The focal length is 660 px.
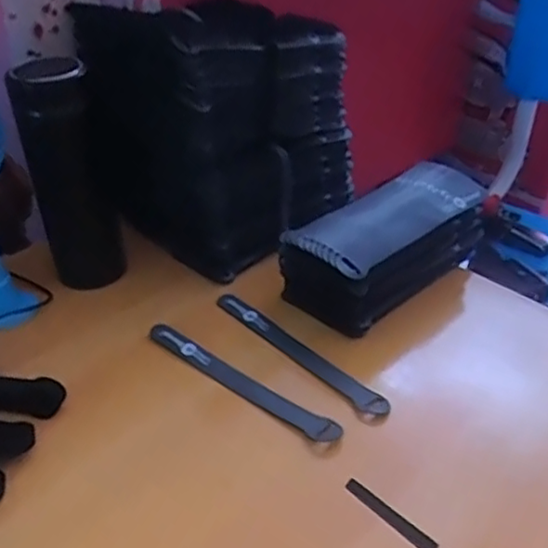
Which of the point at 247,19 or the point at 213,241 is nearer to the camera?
the point at 213,241

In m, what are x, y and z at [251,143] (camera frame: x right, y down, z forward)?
(-0.022, -0.129, 0.645)

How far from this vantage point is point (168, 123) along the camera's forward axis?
2.004 feet

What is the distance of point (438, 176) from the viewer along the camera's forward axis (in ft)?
2.225

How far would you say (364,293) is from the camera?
0.559 meters

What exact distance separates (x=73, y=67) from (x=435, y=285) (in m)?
0.405

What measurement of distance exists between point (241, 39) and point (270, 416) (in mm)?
420

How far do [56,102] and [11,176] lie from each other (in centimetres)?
19.1

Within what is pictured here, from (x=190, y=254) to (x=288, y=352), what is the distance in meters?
0.162

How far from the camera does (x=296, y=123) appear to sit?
697 millimetres

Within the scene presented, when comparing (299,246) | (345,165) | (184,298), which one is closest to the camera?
(299,246)

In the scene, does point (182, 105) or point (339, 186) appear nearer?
point (182, 105)

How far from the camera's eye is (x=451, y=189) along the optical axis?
0.653m

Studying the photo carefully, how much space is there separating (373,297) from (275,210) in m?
0.140

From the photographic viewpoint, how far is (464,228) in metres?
0.677

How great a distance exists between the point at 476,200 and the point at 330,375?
249mm

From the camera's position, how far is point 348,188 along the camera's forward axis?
765 mm

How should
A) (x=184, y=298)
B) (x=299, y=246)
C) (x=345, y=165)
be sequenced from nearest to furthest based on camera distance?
(x=299, y=246) → (x=184, y=298) → (x=345, y=165)

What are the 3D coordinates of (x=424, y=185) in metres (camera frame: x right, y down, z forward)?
(0.152, -0.090, 0.669)

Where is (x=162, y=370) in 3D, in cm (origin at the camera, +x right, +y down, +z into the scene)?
(-9.7, 8.3, 56.6)

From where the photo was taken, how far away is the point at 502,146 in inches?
53.37

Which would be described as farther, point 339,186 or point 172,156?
point 339,186

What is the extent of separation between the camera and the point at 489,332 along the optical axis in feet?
1.948
